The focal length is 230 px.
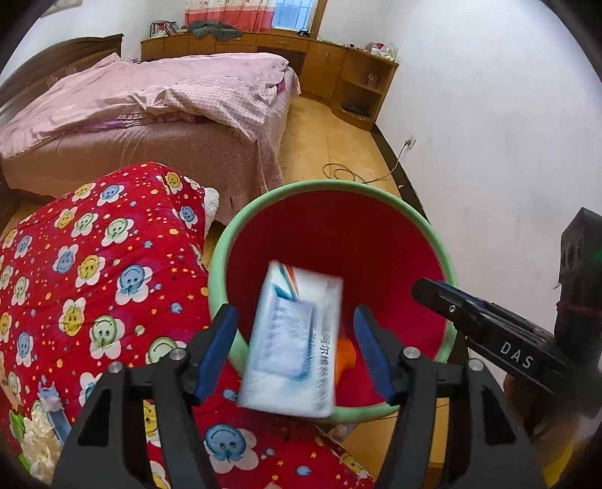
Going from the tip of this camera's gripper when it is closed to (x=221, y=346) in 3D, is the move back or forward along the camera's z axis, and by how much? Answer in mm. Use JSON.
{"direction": "back", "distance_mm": 41}

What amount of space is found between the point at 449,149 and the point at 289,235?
3.810 feet

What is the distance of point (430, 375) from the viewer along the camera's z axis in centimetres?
6.0

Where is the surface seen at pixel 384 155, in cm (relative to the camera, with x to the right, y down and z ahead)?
(71.2, -76.5, 170.5)

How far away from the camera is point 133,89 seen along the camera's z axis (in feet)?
2.100

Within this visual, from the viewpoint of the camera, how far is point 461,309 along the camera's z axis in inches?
4.56

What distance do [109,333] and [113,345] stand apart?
0.011 meters

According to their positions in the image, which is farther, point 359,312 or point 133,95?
point 133,95

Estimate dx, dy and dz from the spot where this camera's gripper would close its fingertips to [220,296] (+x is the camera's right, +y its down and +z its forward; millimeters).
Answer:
(-52, -2, 18)

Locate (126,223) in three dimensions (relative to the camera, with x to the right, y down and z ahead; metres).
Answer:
(-0.177, -0.026, 0.190)

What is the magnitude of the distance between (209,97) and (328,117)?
188.7 cm

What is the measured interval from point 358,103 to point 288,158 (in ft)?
4.490

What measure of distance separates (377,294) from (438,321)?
0.396 ft

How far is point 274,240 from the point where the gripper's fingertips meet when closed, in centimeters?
13.9

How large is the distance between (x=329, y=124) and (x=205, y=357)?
7.393 ft

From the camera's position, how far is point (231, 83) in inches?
21.86

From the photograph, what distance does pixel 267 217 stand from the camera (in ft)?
0.758

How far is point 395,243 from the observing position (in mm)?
276

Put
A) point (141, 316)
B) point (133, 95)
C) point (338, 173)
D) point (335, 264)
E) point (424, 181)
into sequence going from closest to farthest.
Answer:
point (141, 316)
point (335, 264)
point (133, 95)
point (424, 181)
point (338, 173)

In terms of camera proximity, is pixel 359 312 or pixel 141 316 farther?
pixel 141 316

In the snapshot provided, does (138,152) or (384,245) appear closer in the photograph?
(384,245)

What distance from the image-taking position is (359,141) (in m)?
1.822

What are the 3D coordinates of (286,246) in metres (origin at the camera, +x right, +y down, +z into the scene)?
(-0.014, -0.003, 0.281)

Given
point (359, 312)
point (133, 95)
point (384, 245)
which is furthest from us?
point (133, 95)

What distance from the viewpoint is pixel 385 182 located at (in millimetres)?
1471

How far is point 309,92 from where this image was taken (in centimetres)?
234.5

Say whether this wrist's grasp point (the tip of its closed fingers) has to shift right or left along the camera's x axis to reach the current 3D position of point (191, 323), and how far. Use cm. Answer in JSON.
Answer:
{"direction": "left", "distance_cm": 7.6}
